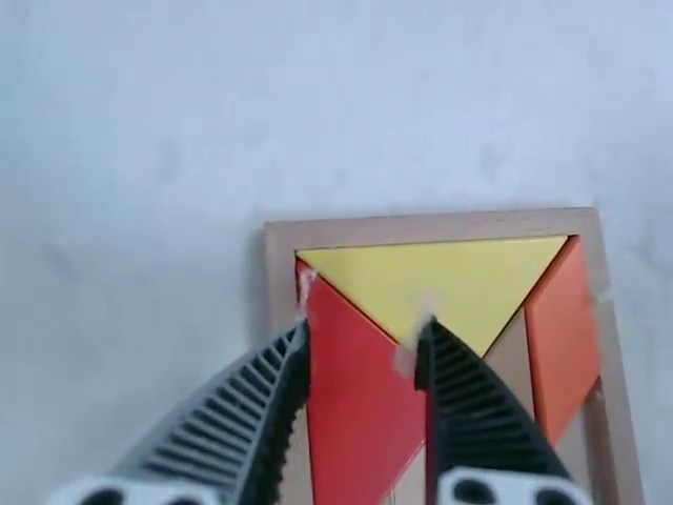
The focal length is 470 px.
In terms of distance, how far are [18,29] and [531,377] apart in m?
0.201

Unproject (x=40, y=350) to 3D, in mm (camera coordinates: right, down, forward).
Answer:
(-88, 29, 142)

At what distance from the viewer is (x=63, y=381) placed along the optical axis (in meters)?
0.142

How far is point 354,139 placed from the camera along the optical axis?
0.167 metres

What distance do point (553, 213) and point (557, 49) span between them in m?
0.069

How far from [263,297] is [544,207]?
107 millimetres

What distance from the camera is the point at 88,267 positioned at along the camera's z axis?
0.147 metres

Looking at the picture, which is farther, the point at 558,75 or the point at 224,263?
the point at 558,75

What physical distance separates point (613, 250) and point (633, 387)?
1.97 inches

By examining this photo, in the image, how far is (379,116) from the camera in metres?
0.169

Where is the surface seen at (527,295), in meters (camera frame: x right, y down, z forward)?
(0.064, 0.014, 0.159)

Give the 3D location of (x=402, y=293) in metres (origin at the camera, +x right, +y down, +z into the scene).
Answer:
(0.021, 0.013, 0.151)

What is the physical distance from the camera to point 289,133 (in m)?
0.163

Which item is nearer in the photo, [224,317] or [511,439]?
[511,439]

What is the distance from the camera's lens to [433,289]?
0.500 ft

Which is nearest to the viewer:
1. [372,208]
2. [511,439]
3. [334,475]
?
[511,439]

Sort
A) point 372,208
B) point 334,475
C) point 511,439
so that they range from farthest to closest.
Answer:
point 372,208
point 334,475
point 511,439

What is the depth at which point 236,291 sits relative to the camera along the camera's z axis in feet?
0.503

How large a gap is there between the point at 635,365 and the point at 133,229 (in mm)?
181

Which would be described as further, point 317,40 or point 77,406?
point 317,40

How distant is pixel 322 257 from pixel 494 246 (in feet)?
0.189

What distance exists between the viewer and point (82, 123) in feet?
0.500

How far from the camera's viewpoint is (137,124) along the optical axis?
0.509 ft
